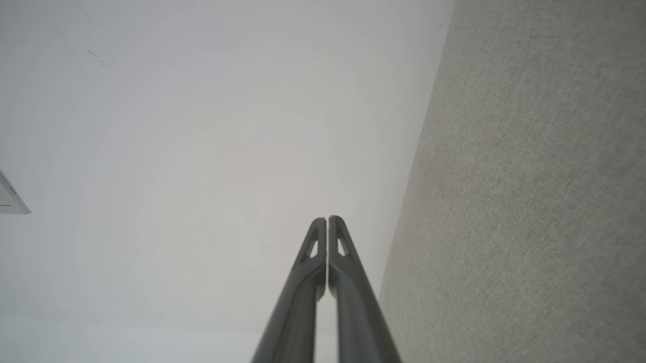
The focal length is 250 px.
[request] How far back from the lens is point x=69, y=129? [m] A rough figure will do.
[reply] 0.46 metres.
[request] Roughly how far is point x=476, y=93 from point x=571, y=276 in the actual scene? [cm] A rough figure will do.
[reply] 17 centimetres.
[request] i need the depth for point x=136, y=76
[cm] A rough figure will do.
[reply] 43 centimetres.
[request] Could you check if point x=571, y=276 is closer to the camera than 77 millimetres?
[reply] No.
